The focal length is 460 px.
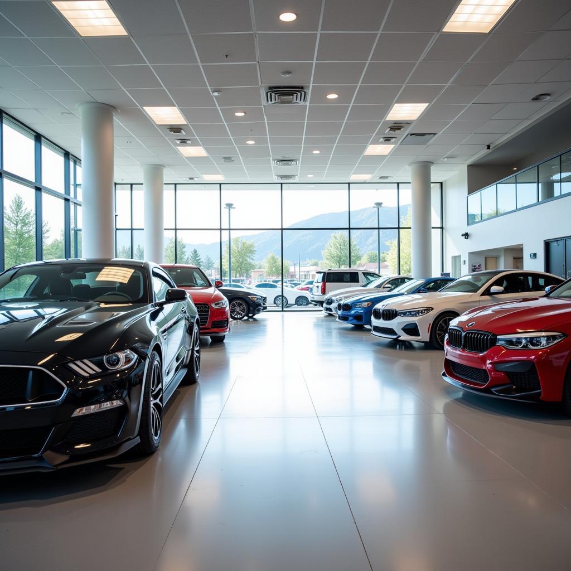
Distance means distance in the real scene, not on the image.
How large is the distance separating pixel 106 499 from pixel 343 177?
1643 cm

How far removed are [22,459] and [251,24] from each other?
21.2ft

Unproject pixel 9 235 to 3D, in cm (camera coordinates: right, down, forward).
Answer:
(-632, -116, 1050)

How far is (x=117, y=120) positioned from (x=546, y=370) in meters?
10.6

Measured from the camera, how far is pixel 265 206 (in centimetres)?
1905

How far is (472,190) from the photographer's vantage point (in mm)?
16875

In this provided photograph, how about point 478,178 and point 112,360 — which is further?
point 478,178

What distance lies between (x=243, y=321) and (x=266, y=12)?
9522 millimetres

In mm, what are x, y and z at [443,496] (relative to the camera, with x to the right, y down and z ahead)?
(873, 1166, 2537)

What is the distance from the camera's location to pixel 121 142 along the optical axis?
42.3 ft

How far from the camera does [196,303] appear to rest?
8188 millimetres

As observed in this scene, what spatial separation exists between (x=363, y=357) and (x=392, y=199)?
44.4ft

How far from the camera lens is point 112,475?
2.87 m

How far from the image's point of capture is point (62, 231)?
44.3ft

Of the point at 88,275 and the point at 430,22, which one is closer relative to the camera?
the point at 88,275

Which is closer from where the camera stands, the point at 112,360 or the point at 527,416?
the point at 112,360

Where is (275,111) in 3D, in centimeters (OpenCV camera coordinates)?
(-23, -396, 1043)

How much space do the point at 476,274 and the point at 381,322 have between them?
190 centimetres

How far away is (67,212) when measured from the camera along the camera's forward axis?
45.1ft

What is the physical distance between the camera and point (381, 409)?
168 inches

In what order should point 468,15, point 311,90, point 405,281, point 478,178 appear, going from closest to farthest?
1. point 468,15
2. point 311,90
3. point 405,281
4. point 478,178

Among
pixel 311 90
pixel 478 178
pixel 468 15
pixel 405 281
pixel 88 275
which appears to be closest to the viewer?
pixel 88 275

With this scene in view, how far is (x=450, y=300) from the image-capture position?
7.52 m
